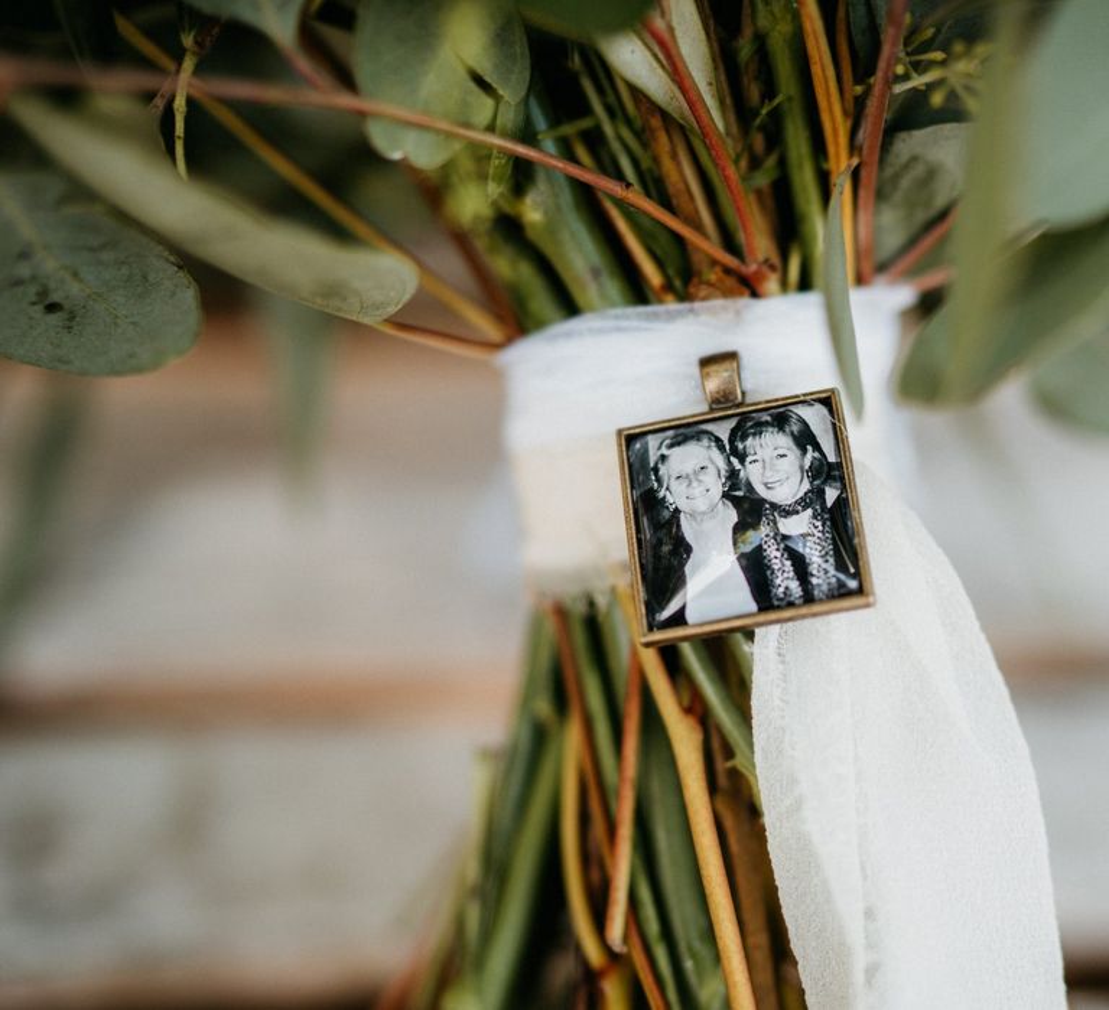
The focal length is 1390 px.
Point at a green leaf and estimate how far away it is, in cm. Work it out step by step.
Pixel: (214, 212)
Edges: (9, 103), (393, 310)
Apparent size = sqrt((393 - 9)**2 + (310 - 103)**2) = 436 px
Real size ~ 4.6 cm
Depth = focal length * real size / apparent size = 1390 * 4.6 / 436 = 14.7 cm
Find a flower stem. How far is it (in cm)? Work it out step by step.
Pixel: (315, 188)
Edges: (116, 23), (503, 338)
Apparent size = sqrt((503 - 116)**2 + (338 - 23)**2) = 499 px
Real size ~ 7.3 cm
Depth = focal length * real size / apparent size = 1390 * 7.3 / 499 = 20.3 cm
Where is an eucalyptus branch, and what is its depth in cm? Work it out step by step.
Pixel: (602, 805)
Edges: (550, 603), (654, 1007)
Apparent size = sqrt((654 - 550)**2 + (1007 - 603)**2) = 417 px
Real size ~ 5.8 cm
Depth = focal length * real size / apparent size = 1390 * 5.8 / 417 = 19.3 cm
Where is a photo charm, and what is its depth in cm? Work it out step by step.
Pixel: (741, 514)
Edges: (640, 638), (839, 404)
Apparent size = sqrt((839 - 640)**2 + (638 - 404)**2) = 307 px
Real size ~ 3.7 cm
Depth = focal length * real size / apparent size = 1390 * 3.7 / 307 = 16.8 cm
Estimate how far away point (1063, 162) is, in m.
0.149
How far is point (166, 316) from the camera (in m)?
0.171
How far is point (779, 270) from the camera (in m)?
0.184
